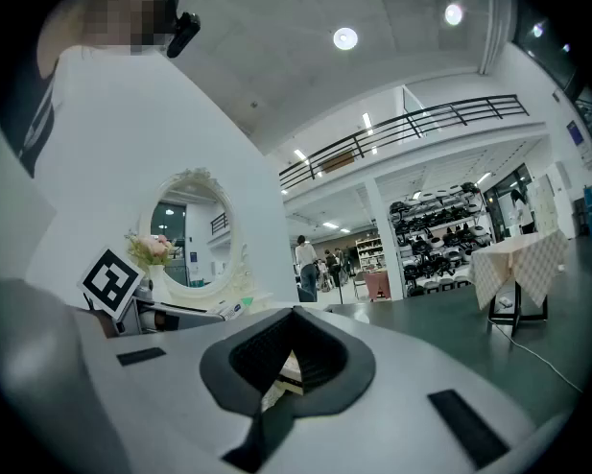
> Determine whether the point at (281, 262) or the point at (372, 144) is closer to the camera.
the point at (281, 262)
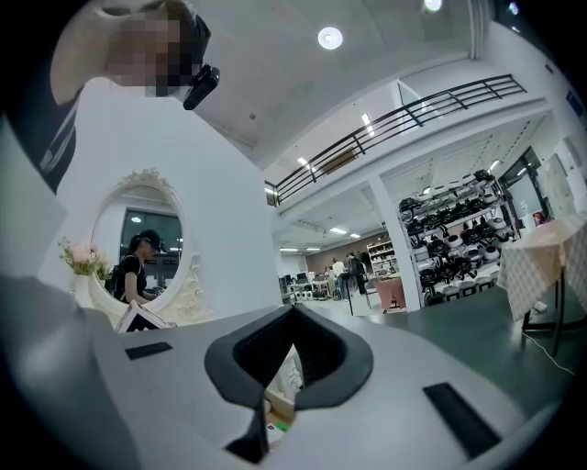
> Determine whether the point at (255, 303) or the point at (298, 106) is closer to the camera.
the point at (255, 303)
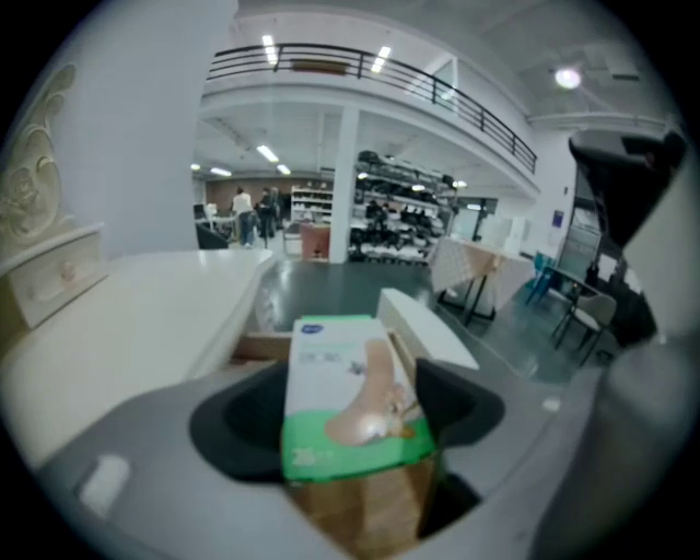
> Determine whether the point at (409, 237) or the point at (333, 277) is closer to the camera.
the point at (333, 277)
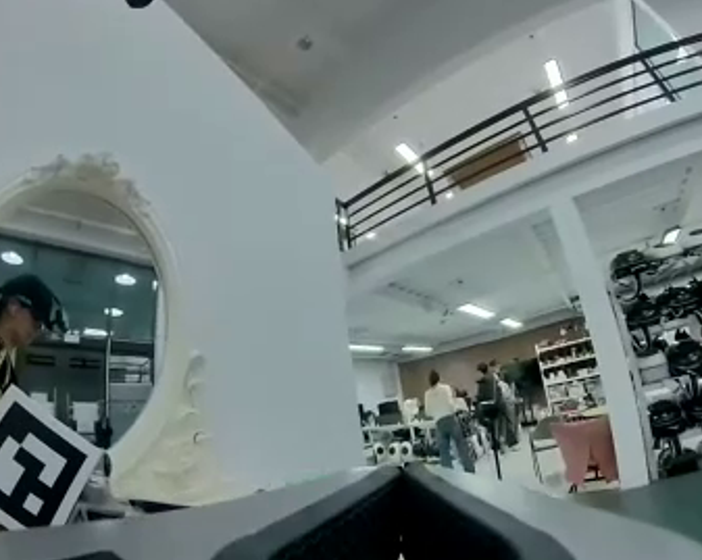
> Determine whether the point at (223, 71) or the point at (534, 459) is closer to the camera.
the point at (223, 71)
